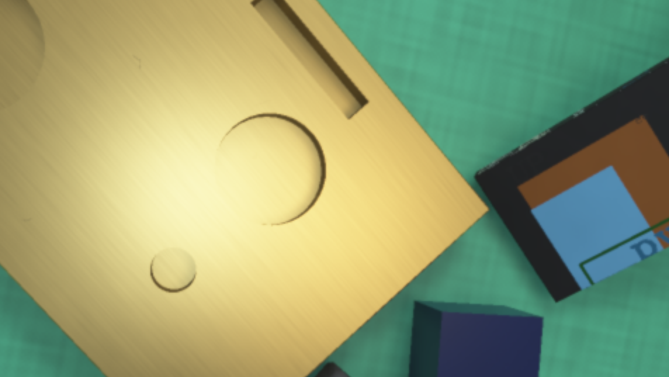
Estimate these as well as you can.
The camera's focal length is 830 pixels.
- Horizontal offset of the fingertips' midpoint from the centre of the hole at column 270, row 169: 7.2 cm
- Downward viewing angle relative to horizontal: 80 deg
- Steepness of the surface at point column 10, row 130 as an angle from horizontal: 0 deg
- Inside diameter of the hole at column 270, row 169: 3.4 cm
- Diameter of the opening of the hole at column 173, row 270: 1.3 cm
